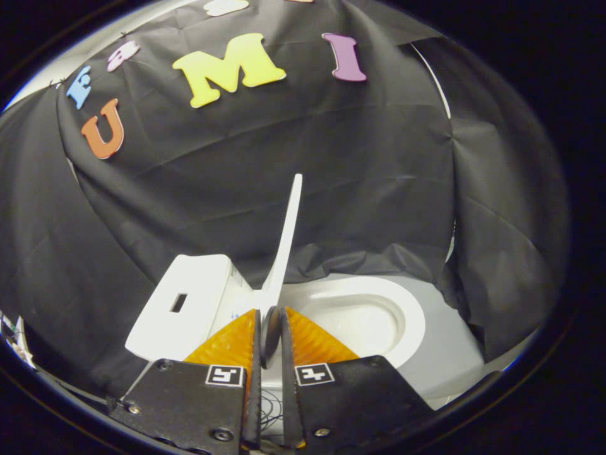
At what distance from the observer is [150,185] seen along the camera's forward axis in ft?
2.637

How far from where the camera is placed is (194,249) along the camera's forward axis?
109.4cm

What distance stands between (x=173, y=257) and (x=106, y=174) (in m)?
0.770

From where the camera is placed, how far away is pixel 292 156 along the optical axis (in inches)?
31.56

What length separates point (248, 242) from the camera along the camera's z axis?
42.62 inches

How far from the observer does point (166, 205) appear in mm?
889

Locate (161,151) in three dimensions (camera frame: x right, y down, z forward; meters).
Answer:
(-0.636, -0.413, 0.707)

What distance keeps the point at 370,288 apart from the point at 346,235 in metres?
0.612

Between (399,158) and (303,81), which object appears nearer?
(303,81)

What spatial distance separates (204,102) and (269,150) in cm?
37.5

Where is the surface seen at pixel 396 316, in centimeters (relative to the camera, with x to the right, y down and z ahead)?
(24.7, 25.3, 42.9)

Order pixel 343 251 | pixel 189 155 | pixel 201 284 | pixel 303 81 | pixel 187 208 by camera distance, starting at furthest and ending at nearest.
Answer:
pixel 343 251 > pixel 187 208 > pixel 189 155 > pixel 303 81 > pixel 201 284

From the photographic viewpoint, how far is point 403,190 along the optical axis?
87.6 cm

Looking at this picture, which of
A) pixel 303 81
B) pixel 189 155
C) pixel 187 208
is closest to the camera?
pixel 303 81

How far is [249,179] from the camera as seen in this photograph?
2.797ft

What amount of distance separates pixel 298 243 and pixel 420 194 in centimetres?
70.5

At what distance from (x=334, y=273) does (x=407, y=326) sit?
75.8 cm

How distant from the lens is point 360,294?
477mm

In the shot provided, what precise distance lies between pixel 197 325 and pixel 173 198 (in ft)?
2.689

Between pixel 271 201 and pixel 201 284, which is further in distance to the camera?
pixel 271 201

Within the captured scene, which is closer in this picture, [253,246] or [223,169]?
[223,169]

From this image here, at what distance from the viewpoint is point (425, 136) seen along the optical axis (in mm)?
671

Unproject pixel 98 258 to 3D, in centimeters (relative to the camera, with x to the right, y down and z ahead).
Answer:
(-115.8, 20.3, 69.4)
